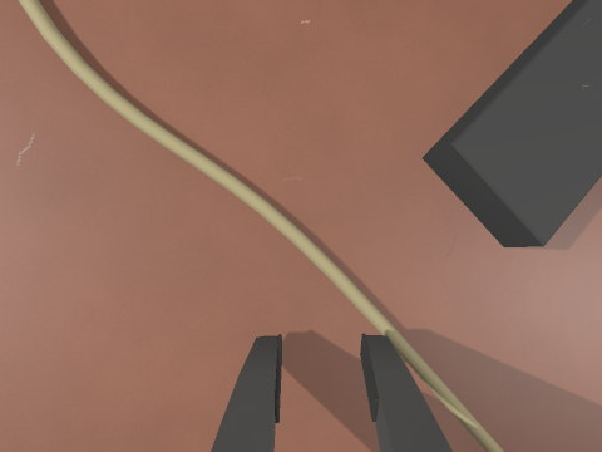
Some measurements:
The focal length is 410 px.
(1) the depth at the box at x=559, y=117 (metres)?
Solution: 0.140
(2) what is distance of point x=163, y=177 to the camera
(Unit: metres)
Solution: 0.135
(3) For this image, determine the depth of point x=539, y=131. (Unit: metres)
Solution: 0.138
